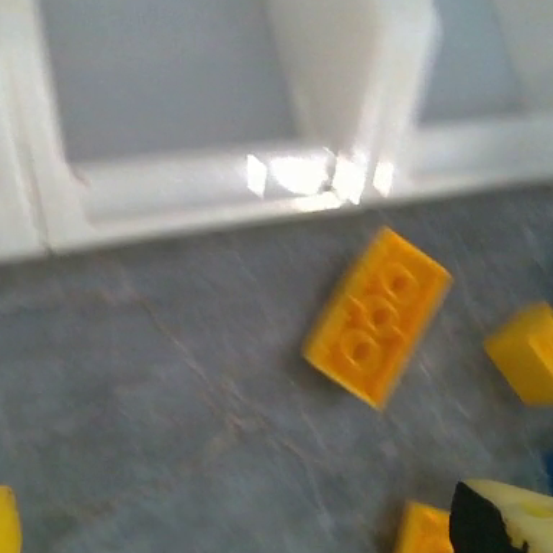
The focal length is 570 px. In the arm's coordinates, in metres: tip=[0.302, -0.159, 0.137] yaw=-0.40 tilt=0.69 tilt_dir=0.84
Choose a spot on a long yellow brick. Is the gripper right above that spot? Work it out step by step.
Long yellow brick: at (379, 313)
Going straight down, the gripper lands at: (148, 456)
Offset right in the image ≈ 0.088 m
Offset up in the image ≈ 0.054 m
Image right, in the arm's axes = (cos(yaw), sin(yaw)) = (cos(-0.40), sin(-0.40)) = (0.921, -0.389)
Image up, in the arm's axes = (-sin(yaw), cos(yaw)) = (0.389, 0.921)
Move = offset right × image right + offset up × image up = 0.088 × (0.921, -0.389) + 0.054 × (0.389, 0.921) = (0.102, 0.016) m
New position = tip + move = (0.302, -0.159) + (0.102, 0.016) = (0.404, -0.143) m
Distance to move = √(0.102² + 0.016²) = 0.103 m
Lined up (within 0.02 m)? 0.103 ≥ 0.02, so no
